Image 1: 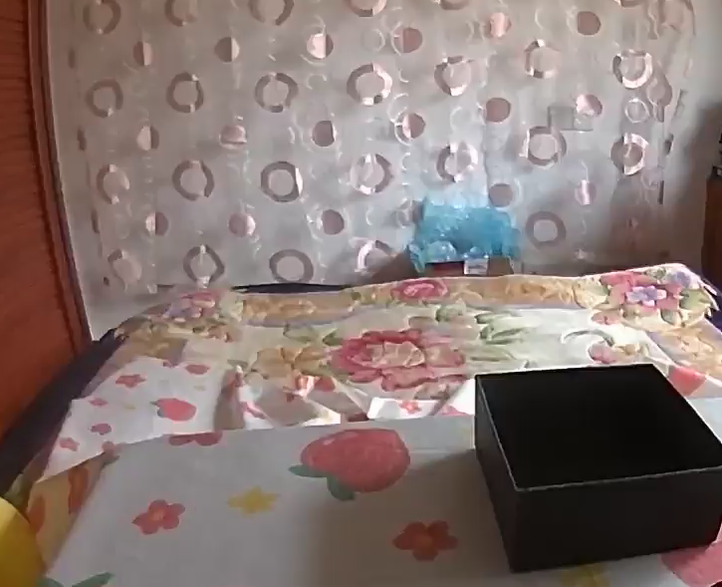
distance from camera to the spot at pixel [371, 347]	1.30 m
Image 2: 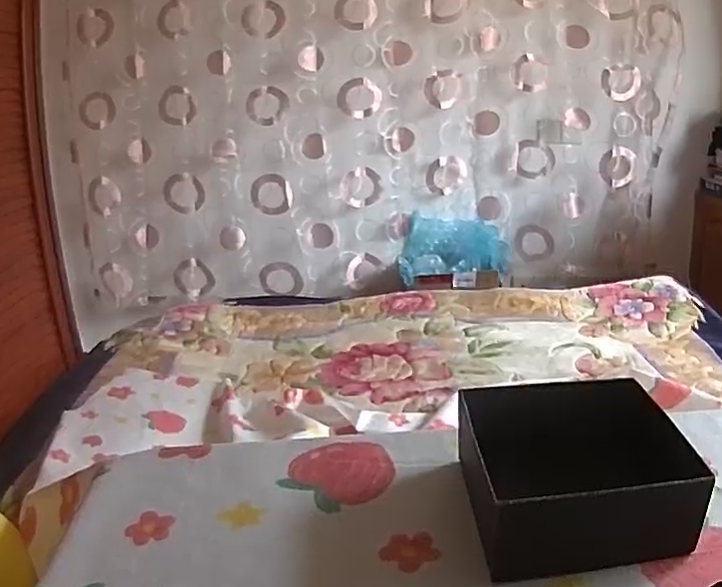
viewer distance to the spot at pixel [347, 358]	1.31 m
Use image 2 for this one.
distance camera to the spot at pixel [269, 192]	2.18 m
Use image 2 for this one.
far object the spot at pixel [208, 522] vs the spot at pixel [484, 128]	the spot at pixel [484, 128]
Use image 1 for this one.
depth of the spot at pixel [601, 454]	0.37 m
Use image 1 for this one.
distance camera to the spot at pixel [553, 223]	2.20 m
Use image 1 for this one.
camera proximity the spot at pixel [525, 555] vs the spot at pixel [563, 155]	the spot at pixel [525, 555]
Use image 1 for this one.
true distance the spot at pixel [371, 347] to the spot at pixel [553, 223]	1.19 m
